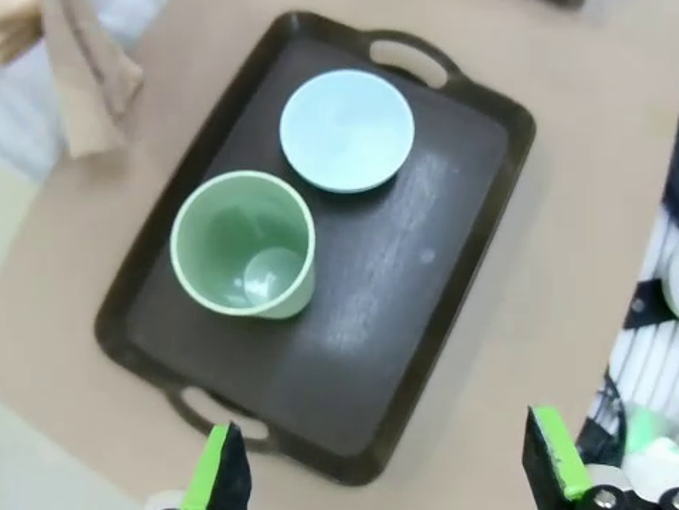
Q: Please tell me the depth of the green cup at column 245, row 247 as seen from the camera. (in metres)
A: 0.42m
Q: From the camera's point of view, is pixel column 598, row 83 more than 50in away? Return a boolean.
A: false
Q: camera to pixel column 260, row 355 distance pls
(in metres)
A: 0.45m
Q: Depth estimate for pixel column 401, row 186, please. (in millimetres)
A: 476mm
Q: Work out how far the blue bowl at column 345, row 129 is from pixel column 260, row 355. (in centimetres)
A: 21cm
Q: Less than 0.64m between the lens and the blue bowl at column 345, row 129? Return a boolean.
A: true
